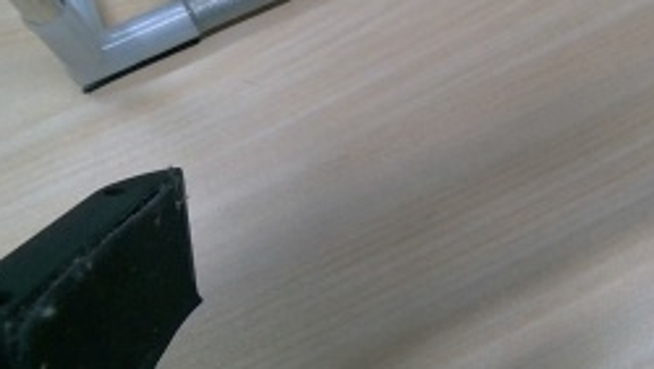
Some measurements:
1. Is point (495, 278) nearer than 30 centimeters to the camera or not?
yep
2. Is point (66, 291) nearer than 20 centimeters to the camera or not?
yep
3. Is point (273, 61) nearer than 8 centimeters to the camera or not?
nope
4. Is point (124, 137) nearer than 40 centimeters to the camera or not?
yep
